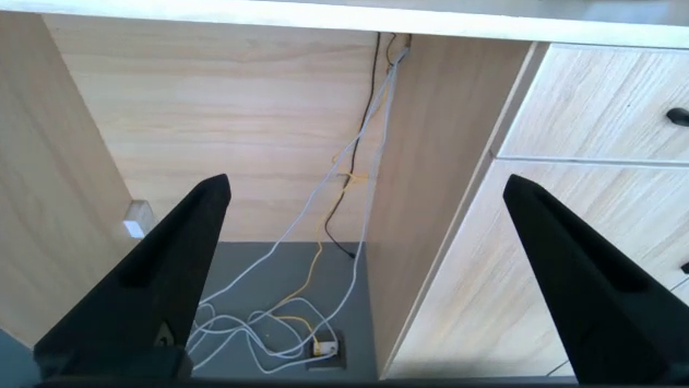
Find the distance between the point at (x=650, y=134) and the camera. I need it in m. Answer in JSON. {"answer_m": 0.394}
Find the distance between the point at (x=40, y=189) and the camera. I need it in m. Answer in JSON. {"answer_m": 0.816}
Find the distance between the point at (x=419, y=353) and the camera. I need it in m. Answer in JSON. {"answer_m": 0.847}
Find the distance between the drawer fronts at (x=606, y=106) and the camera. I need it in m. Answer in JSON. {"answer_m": 0.368}
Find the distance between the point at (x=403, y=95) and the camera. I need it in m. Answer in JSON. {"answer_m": 0.829}
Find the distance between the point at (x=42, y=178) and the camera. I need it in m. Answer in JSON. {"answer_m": 0.818}
